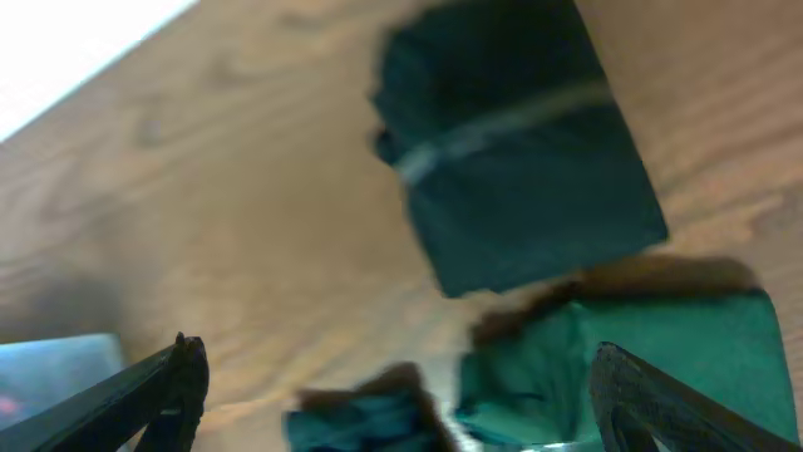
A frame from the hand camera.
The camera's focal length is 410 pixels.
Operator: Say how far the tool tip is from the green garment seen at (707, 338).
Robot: I estimate 18.7 centimeters.
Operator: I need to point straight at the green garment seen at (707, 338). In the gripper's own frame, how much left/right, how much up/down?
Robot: The gripper should go 15.3 centimeters right and 6.3 centimeters down.
